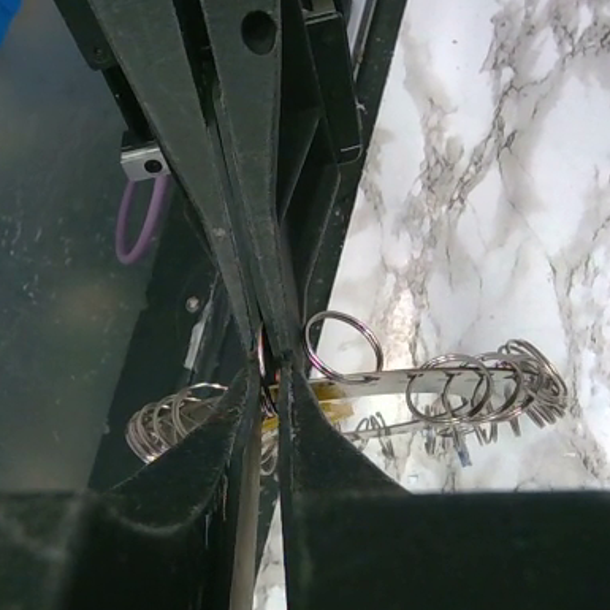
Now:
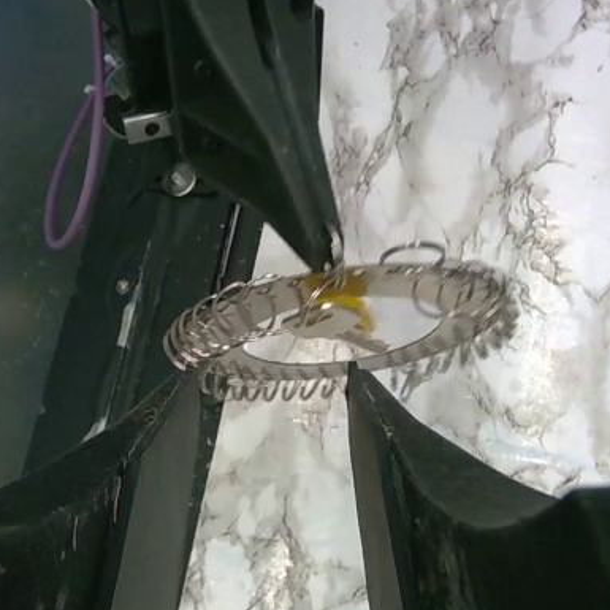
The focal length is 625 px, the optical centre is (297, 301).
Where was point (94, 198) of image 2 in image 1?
[167, 209]
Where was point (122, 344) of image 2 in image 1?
[189, 366]
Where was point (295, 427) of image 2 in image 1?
hidden
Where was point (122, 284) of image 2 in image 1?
[192, 302]
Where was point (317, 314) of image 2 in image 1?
moved
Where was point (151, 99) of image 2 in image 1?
moved
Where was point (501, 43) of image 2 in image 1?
out of view
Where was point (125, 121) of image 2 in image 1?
moved
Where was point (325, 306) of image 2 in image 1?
moved
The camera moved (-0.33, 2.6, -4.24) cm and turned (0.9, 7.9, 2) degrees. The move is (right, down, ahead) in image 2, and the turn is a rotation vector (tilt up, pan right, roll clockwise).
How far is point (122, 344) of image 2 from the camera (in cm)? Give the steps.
Same point in image 1: (189, 366)
Lens distortion: small
With the camera's turn undone = (189, 366) rotated by (-0.9, -7.9, -2) degrees = (100, 384)
Disparity in y = 384 − 344 = 40 px
Pixels from centre = 384 − 301 = 83 px
Depth = (focal length × move down − pixels from centre × move ahead) / disparity = (625 × 2.6 − 83 × (-4.24)) / 40 = (1625 − (-351.92)) / 40 = 1976.92 / 40 = 49.4 cm
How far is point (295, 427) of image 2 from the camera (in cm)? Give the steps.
Same point in image 1: hidden, so can't triangulate
Depth ≈ 44.8 cm
